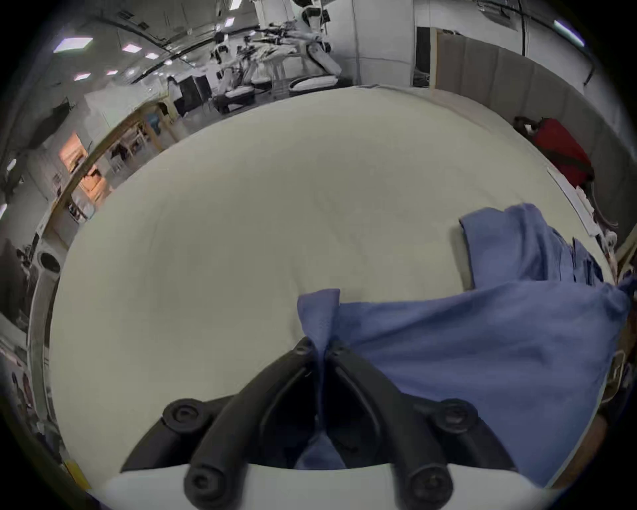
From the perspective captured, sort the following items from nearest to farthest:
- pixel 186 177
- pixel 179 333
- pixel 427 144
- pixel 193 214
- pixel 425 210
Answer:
pixel 179 333, pixel 425 210, pixel 193 214, pixel 427 144, pixel 186 177

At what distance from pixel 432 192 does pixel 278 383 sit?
21.0cm

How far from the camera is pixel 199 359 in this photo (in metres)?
0.108

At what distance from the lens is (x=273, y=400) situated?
61 mm

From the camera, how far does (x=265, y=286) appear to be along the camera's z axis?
0.442 feet

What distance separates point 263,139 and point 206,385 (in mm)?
354

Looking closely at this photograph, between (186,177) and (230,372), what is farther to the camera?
(186,177)

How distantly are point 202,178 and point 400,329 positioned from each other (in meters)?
0.321

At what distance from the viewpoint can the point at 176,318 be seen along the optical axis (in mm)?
127

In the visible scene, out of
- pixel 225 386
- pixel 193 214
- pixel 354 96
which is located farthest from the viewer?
pixel 354 96

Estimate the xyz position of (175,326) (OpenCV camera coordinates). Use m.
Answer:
(-0.122, 0.061, 0.123)

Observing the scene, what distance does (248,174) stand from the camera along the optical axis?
8.75 inches

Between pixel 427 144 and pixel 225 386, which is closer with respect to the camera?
pixel 225 386

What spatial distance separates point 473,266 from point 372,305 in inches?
3.67

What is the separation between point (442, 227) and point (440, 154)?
0.497 ft

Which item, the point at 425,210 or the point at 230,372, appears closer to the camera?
the point at 230,372

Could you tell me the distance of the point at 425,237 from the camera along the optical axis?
0.141 m

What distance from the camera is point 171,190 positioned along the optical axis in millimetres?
251

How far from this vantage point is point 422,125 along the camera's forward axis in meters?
0.273

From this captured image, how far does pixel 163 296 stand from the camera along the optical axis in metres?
0.140

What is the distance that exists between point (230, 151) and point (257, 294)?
0.937ft

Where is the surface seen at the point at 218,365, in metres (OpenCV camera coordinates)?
(-0.070, 0.077, 0.105)

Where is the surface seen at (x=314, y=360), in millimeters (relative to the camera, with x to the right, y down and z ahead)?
(-2, 54, 88)
